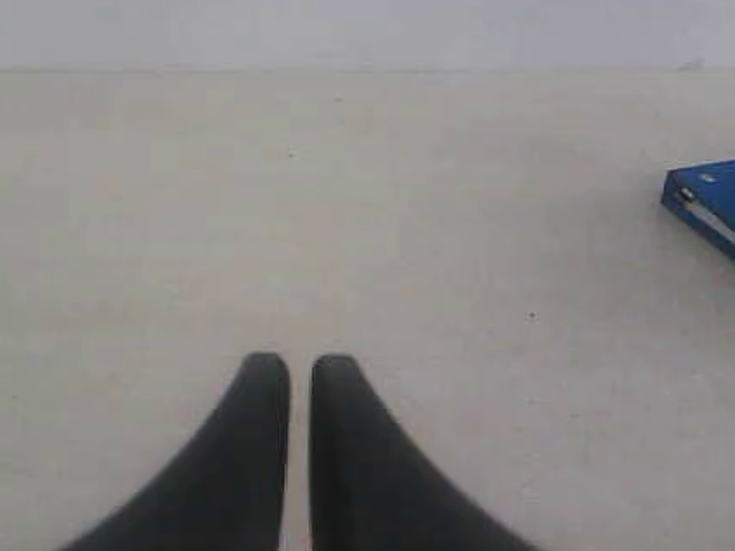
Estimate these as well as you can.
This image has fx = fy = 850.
I wonder if the surface at 678,14 is further away from the camera than the surface at 685,342.
a) Yes
b) No
=> a) Yes
Can you measure the surface at 158,160 to the surface at 685,342?
a) 104.5 cm
b) 18.8 cm
c) 33.3 cm
d) 59.0 cm
=> c) 33.3 cm
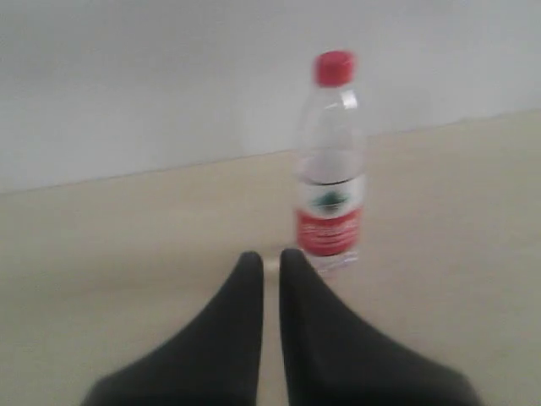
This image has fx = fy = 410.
I wonder if the bottle at pixel 331,169 is further away from the camera than the surface at 158,269.
a) No
b) Yes
=> a) No
Can you measure the bottle at pixel 331,169 to the surface at 381,268?
a) 14.9 cm
b) 8.6 cm
c) 44.5 cm
d) 25.8 cm
=> a) 14.9 cm
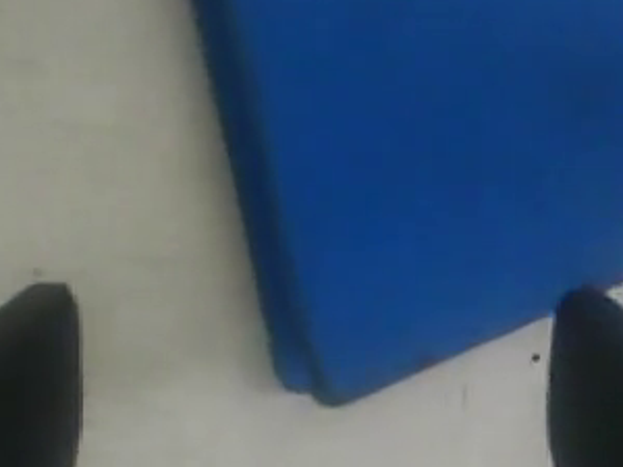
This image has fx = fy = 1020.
I wonder if the binder at pixel 557,1 is further away from the camera than the surface at 71,208.
a) No
b) Yes
=> b) Yes
Can you measure the surface at 71,208 to the binder at pixel 557,1?
a) 10.1 cm
b) 5.6 cm
c) 3.1 cm
=> a) 10.1 cm
